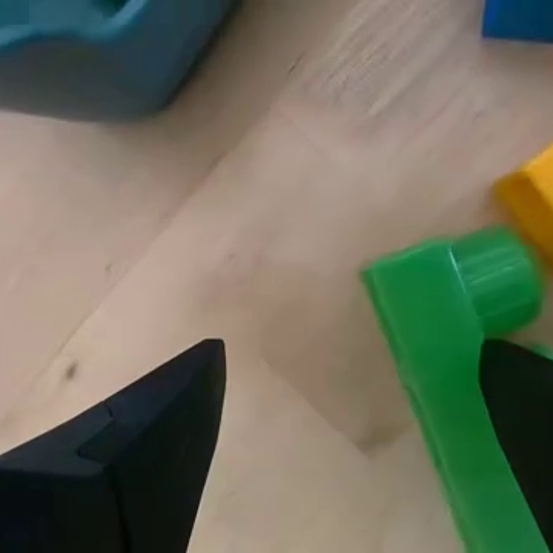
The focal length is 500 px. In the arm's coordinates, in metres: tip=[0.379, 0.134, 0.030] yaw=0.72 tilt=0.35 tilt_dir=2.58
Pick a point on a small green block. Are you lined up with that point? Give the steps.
Small green block: at (446, 332)
Going straight down, the gripper lands at: (351, 345)
Error right in the picture ≈ 0.021 m
Error up in the picture ≈ 0.008 m
Picture right, in the arm's axes = (cos(yaw), sin(yaw)) = (cos(0.72), sin(0.72)) = (0.752, 0.659)
Picture up, in the arm's axes = (-sin(yaw), cos(yaw)) = (-0.659, 0.752)
Move = error right × picture right + error up × picture up = 0.021 × (0.752, 0.659) + 0.008 × (-0.659, 0.752) = (0.011, 0.020) m
New position = tip + move = (0.379, 0.134) + (0.011, 0.020) = (0.390, 0.154) m
Length of the move = √(0.011² + 0.020²) = 0.023 m
Lined up (within 0.02 m)? 0.023 ≥ 0.02, so no
